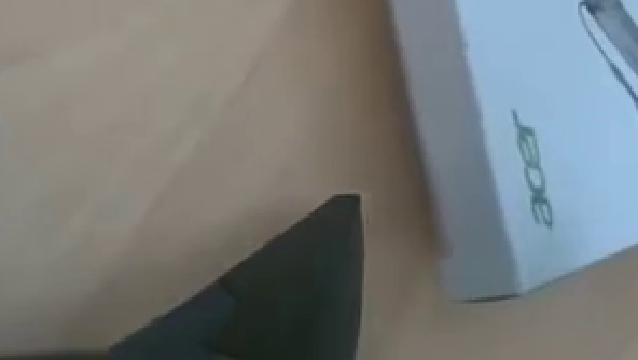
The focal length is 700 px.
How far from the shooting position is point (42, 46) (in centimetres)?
9.0

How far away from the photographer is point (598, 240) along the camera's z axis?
0.120 meters

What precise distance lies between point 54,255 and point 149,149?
0.66 inches

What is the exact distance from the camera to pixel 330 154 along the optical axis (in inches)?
4.39

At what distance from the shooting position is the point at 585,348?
14.2 centimetres

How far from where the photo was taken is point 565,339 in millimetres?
139

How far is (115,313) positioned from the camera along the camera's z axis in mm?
92

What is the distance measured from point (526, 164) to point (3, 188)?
7.3 centimetres

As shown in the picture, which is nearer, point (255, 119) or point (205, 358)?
point (205, 358)

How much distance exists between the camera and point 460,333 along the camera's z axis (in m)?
0.123

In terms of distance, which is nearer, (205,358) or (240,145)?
(205,358)

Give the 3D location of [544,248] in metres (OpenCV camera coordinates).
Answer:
(0.036, 0.011, 0.110)

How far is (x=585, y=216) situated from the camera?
0.118 meters

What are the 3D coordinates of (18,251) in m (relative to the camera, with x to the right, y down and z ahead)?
(-0.033, 0.008, 0.087)

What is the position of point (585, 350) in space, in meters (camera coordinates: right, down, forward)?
(0.056, 0.036, 0.142)

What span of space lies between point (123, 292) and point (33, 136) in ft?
0.070

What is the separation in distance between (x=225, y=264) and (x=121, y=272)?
0.014 metres

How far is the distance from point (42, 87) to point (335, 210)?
0.128ft

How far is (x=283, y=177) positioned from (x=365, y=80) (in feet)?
0.075

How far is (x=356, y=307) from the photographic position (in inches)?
4.00
